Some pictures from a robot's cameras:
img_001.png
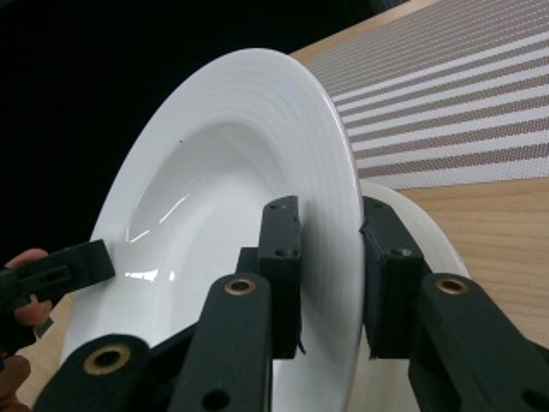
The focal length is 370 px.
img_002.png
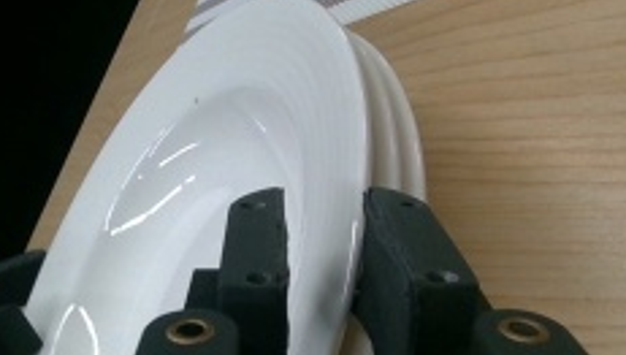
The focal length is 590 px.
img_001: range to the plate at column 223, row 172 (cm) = 19.8
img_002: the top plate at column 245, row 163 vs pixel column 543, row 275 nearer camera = pixel column 543, row 275
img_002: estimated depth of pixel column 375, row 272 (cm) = 8.8
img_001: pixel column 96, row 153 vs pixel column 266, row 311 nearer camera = pixel column 266, row 311
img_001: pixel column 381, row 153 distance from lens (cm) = 27.8
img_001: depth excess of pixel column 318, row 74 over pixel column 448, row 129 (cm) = 23.2
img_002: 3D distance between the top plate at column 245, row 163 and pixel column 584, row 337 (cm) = 12.4
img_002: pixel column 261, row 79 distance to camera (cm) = 19.4
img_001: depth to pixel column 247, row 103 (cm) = 16.6
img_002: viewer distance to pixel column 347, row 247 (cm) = 9.6
